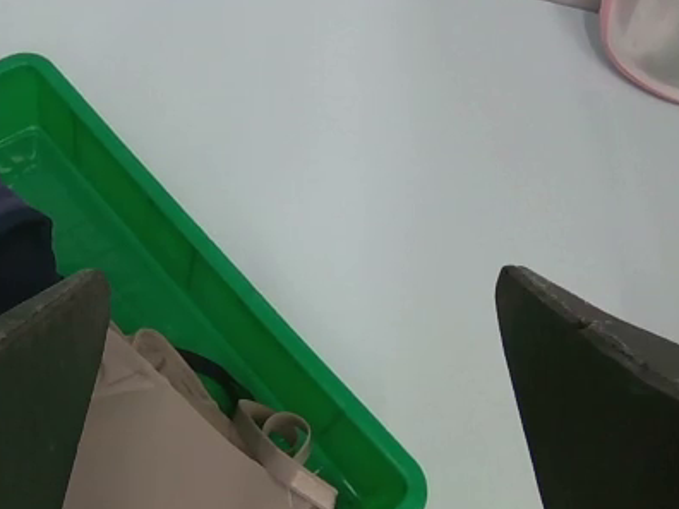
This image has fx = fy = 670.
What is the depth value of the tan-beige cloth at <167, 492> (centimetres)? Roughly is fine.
31 cm
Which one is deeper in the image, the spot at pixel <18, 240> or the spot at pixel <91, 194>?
the spot at pixel <91, 194>
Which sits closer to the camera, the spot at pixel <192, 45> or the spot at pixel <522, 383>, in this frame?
the spot at pixel <522, 383>
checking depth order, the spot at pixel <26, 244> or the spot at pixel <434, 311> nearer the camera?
the spot at pixel <26, 244>
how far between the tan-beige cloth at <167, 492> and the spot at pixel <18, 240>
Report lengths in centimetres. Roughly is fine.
14 cm
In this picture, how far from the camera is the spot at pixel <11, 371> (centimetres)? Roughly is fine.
10 cm
